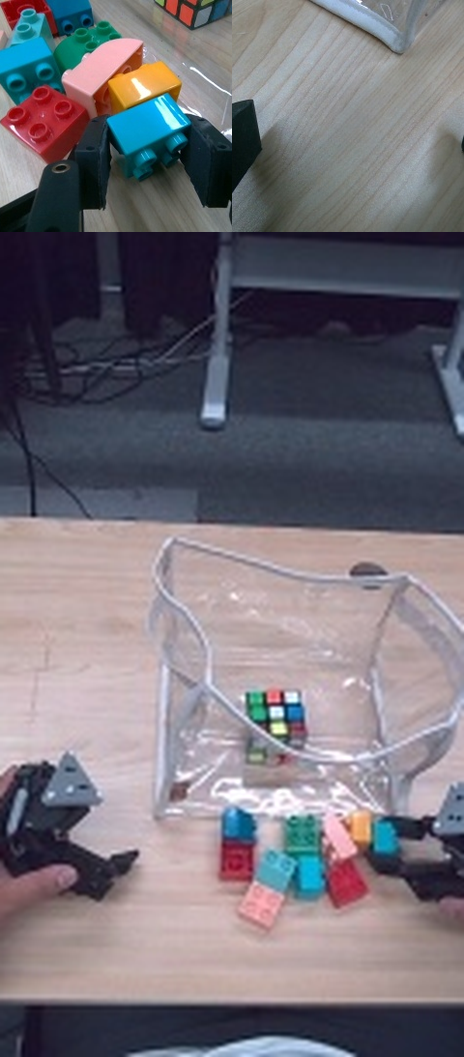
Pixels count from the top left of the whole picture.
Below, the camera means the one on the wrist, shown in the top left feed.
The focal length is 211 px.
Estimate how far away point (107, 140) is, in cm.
8.4
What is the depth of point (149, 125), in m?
0.078
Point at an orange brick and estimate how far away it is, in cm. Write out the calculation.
Location: (143, 87)
Edge pixels: (109, 93), (179, 78)
Apparent size = √((179 - 109)² + (93 - 78)²) = 72 px
Real size ≈ 3.5 cm
Depth = focal length × real size / apparent size = 211 × 3.5 / 72 = 10.3 cm
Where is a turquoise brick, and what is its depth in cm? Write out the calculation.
Location: (148, 127)
Edge pixels: (119, 151), (189, 121)
Apparent size = √((189 - 119)² + (151 - 121)²) = 76 px
Real size ≈ 2.8 cm
Depth = focal length × real size / apparent size = 211 × 2.8 / 76 = 7.8 cm
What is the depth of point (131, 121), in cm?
8.0
